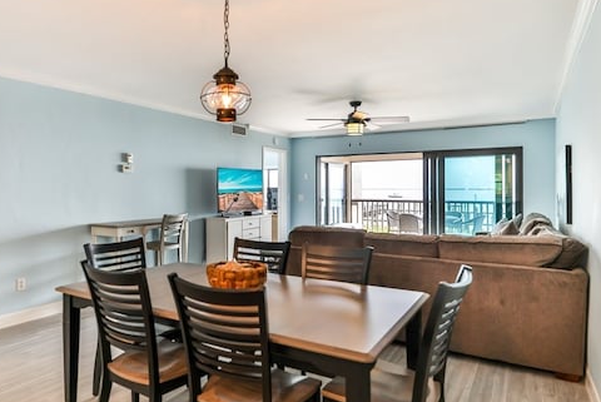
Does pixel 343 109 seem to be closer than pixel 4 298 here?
No

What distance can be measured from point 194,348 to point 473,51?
3245 mm

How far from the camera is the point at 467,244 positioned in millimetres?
3328

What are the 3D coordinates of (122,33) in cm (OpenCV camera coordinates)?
(-132, -124, 294)

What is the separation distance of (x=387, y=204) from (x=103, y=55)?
7.88 metres

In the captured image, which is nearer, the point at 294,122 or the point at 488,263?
the point at 488,263

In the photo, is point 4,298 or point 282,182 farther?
point 282,182

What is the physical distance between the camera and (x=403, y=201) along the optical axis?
10.1 metres

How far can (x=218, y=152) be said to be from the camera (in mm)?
6543

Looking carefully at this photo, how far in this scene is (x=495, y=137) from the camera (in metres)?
7.09

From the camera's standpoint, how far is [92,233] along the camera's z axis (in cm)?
444

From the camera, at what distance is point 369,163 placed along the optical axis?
10682 millimetres

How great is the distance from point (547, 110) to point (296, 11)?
506 centimetres

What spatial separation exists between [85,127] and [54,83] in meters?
0.56

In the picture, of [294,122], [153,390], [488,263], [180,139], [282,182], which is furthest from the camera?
[282,182]

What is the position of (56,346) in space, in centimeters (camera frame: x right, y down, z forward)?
(-201, 120, 331)

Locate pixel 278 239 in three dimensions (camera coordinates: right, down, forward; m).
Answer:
(-0.45, 0.75, 8.17)

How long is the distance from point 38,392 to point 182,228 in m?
2.63

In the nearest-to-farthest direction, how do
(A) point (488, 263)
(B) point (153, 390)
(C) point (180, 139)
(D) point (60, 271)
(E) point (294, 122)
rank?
(B) point (153, 390) < (A) point (488, 263) < (D) point (60, 271) < (C) point (180, 139) < (E) point (294, 122)

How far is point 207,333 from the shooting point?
1.63 meters

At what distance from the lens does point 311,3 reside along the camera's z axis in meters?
2.56

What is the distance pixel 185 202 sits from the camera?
19.4 feet

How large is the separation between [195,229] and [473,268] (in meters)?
4.08
